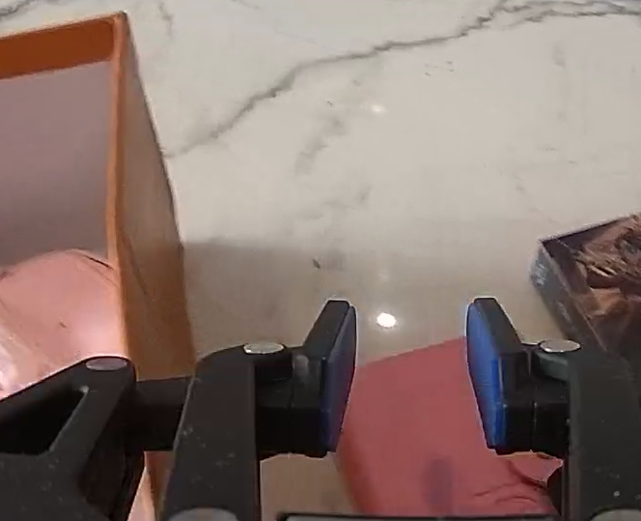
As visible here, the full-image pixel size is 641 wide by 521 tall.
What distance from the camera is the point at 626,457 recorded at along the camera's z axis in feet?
0.243

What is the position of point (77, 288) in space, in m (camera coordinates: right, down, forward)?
(-0.087, 0.012, 0.249)

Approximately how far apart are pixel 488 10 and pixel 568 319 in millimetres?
250

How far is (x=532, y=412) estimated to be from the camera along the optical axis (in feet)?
0.338

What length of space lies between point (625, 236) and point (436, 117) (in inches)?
5.09

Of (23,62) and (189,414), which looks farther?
(23,62)

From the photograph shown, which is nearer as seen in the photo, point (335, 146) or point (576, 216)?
point (576, 216)

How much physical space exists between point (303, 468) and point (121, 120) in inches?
5.29

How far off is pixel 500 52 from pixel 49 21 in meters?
0.297

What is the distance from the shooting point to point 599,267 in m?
0.268

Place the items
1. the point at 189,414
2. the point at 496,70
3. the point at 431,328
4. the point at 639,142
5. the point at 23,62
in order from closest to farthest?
the point at 189,414 < the point at 23,62 < the point at 431,328 < the point at 639,142 < the point at 496,70

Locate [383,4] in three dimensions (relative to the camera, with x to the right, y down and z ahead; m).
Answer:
(0.039, -0.164, 0.441)

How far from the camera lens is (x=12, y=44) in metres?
0.226

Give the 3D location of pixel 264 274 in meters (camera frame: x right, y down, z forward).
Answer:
(-0.023, 0.006, 0.305)

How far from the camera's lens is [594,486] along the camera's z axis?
68 mm

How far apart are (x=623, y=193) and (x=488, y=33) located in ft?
0.489

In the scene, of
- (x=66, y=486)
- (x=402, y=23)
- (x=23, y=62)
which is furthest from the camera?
(x=402, y=23)

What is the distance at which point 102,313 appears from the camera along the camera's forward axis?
0.240 metres

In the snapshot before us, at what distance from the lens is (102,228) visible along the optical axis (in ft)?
0.977

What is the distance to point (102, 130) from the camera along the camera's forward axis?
0.851 feet

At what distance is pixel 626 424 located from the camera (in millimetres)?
82

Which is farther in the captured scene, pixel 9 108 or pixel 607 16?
pixel 607 16

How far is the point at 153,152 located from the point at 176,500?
196 millimetres
